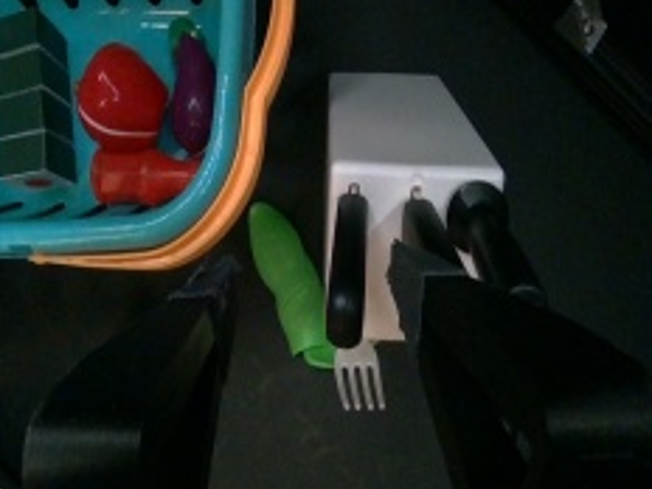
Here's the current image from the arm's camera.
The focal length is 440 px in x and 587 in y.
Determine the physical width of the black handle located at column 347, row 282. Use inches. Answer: 0.4 in
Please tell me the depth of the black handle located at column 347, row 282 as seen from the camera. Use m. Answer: 0.145 m
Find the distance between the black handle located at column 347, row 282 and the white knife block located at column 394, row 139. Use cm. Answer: 6.8 cm
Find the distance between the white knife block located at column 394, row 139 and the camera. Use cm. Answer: 19.3 cm
